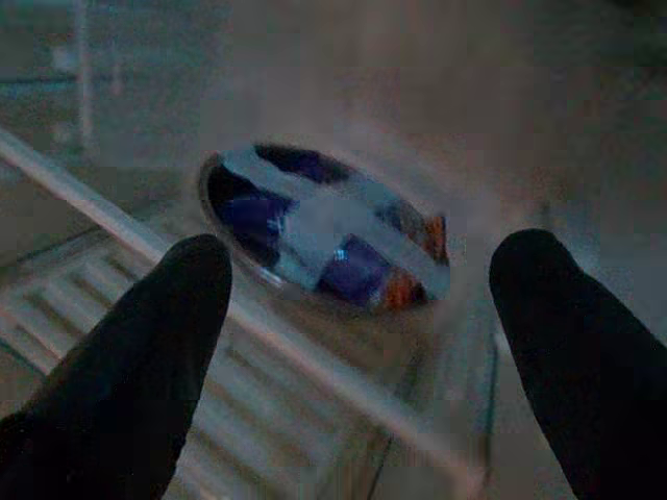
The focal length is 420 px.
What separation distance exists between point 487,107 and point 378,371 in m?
0.220

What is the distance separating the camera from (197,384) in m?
0.080

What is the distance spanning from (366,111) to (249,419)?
245mm

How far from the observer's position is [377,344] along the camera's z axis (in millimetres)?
365

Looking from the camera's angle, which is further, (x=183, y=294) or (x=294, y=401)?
(x=294, y=401)

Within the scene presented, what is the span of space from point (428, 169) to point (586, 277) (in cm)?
26.7

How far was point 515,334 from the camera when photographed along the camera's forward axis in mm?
88

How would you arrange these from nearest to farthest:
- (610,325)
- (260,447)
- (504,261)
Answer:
(610,325), (504,261), (260,447)

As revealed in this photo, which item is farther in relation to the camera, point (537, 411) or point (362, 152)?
point (362, 152)

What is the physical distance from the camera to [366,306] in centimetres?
20.1

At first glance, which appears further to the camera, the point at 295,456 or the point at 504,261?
the point at 295,456

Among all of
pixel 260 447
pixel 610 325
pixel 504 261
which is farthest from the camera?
pixel 260 447

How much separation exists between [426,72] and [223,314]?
0.273 metres

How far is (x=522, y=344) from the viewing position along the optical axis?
84 mm

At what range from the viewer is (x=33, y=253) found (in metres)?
0.307

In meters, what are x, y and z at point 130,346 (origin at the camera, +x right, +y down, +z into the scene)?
(-0.030, 0.015, 0.062)

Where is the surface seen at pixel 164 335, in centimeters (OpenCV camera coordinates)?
(-2.7, 1.5, 6.7)

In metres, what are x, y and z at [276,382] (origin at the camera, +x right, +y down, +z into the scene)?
(-0.039, 0.100, 0.300)

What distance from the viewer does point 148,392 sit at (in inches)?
2.45

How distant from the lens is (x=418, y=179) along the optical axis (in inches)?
13.63

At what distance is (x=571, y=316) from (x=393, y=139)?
28.4 centimetres

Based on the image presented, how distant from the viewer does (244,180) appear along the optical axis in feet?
0.782
